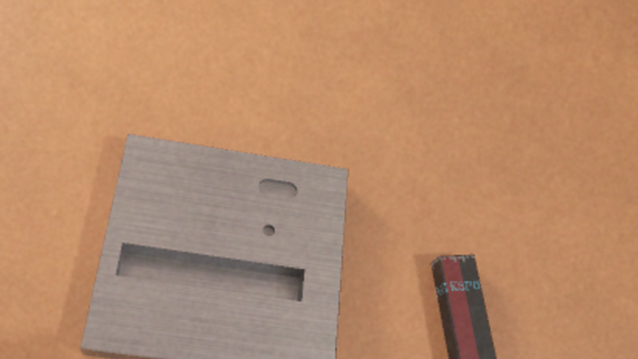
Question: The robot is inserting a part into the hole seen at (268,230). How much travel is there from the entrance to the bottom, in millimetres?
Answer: 4

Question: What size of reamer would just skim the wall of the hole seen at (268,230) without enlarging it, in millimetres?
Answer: 6

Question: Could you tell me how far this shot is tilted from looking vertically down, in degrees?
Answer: 26

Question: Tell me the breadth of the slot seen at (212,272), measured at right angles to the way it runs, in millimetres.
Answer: 15

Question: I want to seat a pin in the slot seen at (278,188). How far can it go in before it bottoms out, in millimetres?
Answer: 3

